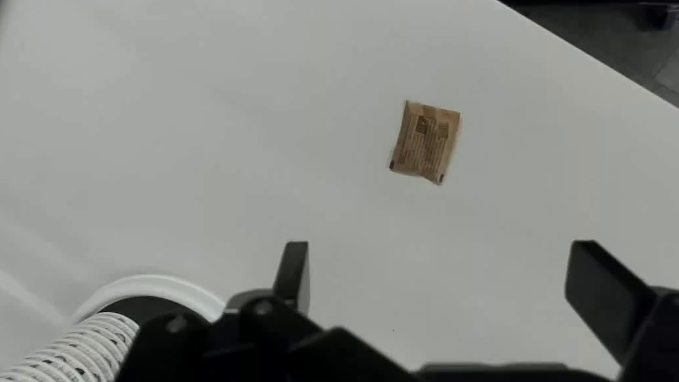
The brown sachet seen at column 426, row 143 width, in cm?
~4.9 centimeters
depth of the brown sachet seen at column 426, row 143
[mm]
~422 millimeters
